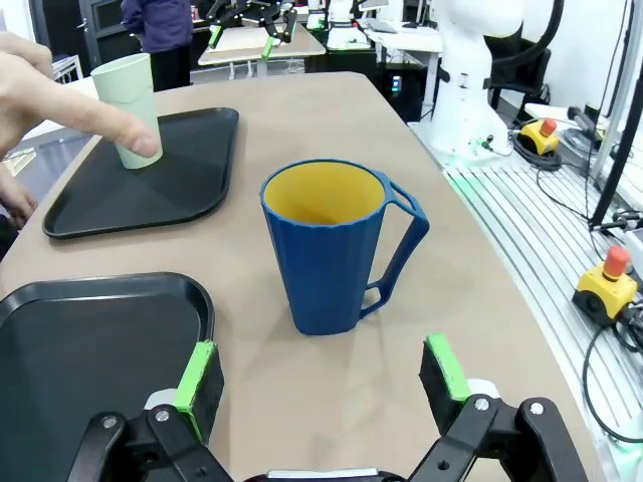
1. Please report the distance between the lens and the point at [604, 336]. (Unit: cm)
That's 40.1 centimetres.
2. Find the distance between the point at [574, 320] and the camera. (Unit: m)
Close to 0.429 metres.
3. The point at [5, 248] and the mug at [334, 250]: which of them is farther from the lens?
I'd go with the point at [5, 248].
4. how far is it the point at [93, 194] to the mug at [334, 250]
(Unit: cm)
It's about 40.4 centimetres.
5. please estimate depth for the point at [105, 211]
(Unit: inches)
Its depth is about 15.9 inches.
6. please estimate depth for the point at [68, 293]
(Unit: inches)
Depth: 11.7 inches.
